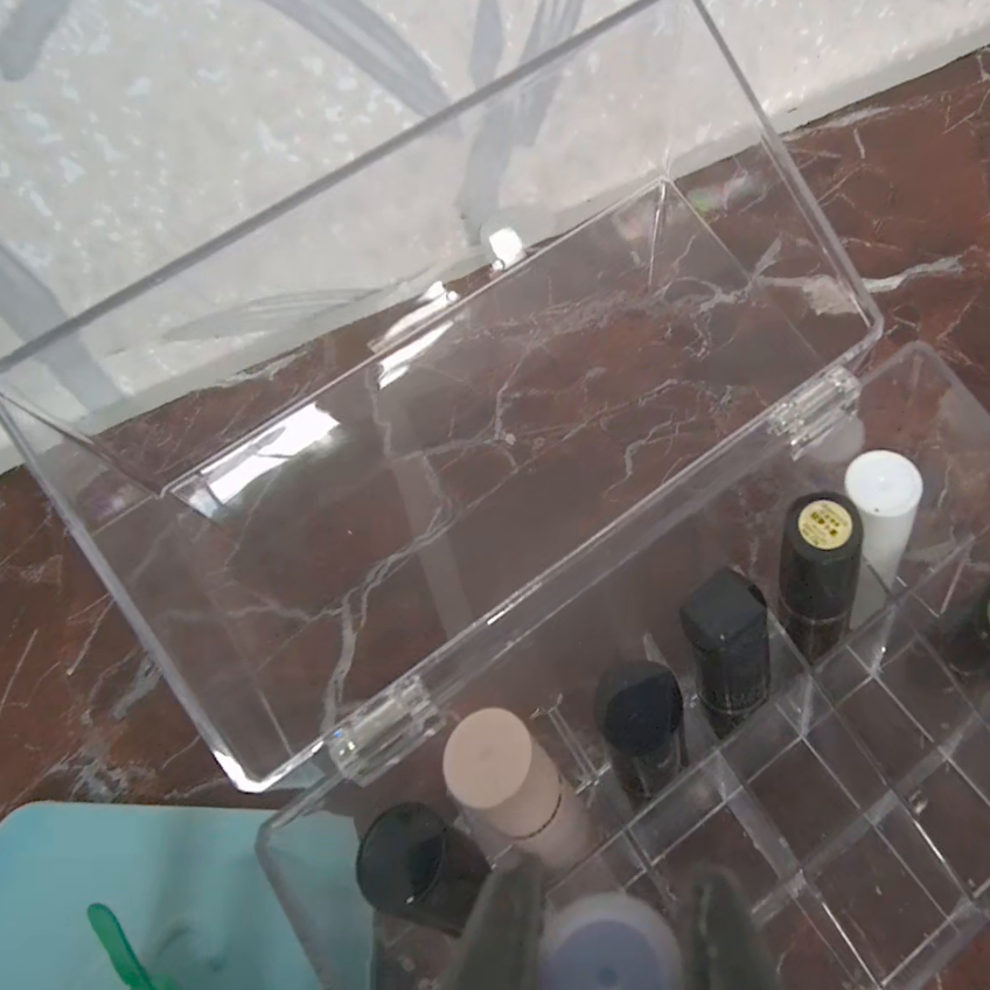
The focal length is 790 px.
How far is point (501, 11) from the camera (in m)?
0.347
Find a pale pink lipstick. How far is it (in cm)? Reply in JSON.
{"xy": [506, 775], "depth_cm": 15.7}
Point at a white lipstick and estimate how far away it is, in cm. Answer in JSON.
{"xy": [879, 511], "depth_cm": 19.7}
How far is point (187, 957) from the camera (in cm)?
23.2
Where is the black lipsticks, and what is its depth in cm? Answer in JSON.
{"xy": [724, 643], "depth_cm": 18.0}
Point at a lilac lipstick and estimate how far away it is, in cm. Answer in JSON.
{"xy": [611, 981], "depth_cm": 7.9}
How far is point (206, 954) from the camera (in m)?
0.231
